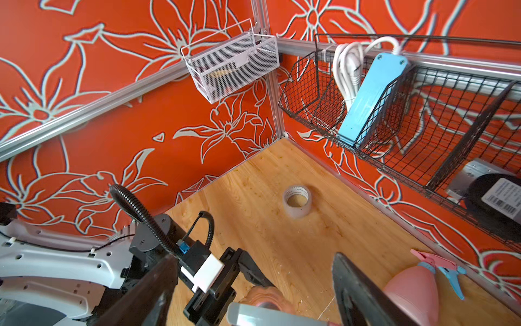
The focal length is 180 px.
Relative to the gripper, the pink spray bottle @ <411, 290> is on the right.
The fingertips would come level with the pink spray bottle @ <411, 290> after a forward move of 150 millimetres.
